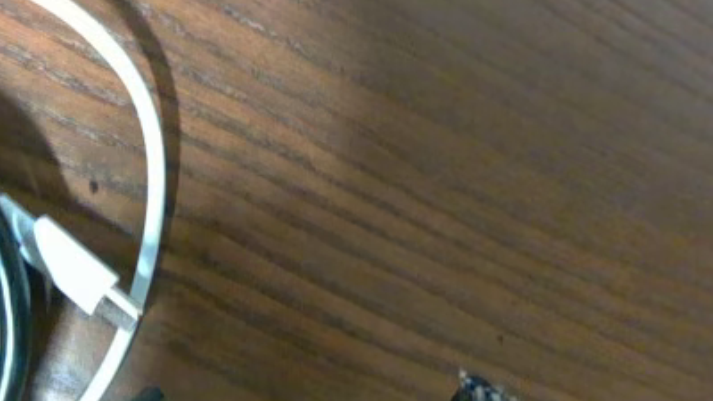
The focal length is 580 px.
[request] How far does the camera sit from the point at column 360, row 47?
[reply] Around 12 centimetres.
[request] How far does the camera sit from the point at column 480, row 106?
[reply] Around 13 centimetres.
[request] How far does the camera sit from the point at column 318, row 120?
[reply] Around 12 centimetres.
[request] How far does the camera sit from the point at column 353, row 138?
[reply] Around 12 centimetres.
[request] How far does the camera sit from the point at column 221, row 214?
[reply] Around 11 centimetres.
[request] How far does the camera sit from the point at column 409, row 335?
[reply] Around 12 centimetres.
